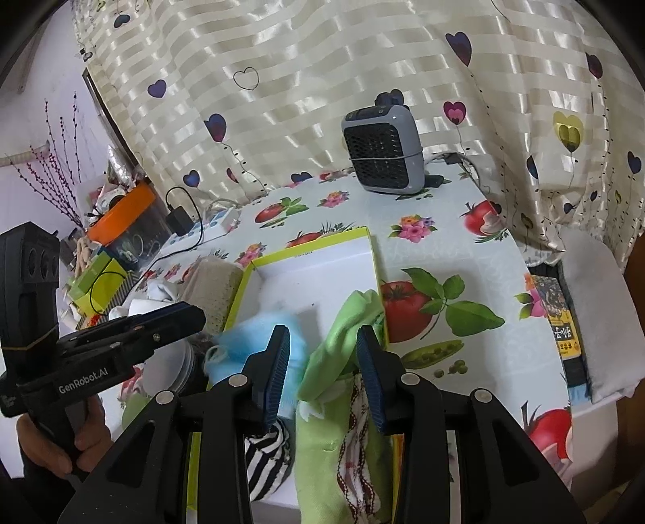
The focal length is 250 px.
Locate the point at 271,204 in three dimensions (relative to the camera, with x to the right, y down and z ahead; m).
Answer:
(-0.106, -0.144, 0.517)

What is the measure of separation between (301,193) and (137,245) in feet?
1.813

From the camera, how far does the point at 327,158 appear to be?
0.483m

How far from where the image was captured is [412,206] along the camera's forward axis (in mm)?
320

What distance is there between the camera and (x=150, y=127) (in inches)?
17.17

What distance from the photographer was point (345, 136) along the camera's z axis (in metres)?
0.328

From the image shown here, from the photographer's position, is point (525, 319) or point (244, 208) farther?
point (244, 208)

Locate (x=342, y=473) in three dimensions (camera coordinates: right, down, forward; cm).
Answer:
(1.1, 10.7, 9.8)

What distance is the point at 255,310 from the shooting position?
0.281 m

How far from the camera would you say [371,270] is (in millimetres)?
257

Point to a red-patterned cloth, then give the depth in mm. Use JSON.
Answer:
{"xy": [359, 443], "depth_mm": 111}

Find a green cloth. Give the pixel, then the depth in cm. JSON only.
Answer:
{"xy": [339, 343], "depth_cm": 15.8}

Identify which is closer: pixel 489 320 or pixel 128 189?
pixel 489 320

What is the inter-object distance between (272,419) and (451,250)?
0.775 feet

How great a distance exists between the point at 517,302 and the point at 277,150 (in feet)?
1.627

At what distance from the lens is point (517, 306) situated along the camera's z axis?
15.7 cm

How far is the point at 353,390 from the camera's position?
0.144 m

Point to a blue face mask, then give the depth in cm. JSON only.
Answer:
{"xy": [242, 347], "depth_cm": 19.3}

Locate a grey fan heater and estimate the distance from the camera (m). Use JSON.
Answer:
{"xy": [383, 153], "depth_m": 0.305}

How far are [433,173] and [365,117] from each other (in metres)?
0.157

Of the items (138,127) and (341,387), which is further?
(138,127)

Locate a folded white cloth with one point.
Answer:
(593, 319)
